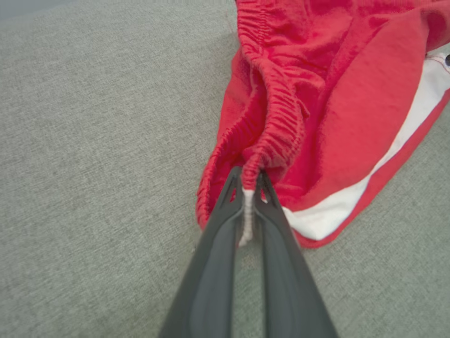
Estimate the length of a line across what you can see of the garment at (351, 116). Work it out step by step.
Physical size ≈ 15.8 cm
Endpoints: (225, 93), (427, 130)
Apparent size = √((427 − 225)² + (130 − 93)²) = 205 px
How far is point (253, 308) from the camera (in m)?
0.11
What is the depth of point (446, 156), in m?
0.17
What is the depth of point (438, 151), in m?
0.17
